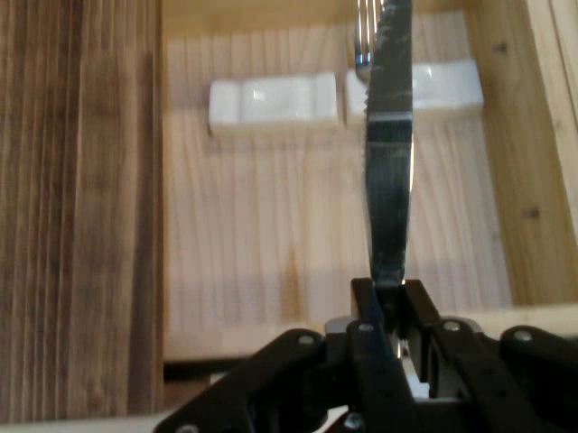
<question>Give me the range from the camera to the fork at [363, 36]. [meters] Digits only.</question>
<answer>0.447</answer>
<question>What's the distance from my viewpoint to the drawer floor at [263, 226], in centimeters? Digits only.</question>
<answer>43.1</answer>
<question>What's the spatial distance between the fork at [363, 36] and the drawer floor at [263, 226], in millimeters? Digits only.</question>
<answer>176</answer>
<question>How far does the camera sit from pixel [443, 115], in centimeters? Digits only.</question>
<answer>43.2</answer>
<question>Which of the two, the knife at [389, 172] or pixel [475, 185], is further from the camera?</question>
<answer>pixel [475, 185]</answer>
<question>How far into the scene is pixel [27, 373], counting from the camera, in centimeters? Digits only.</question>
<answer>31.2</answer>
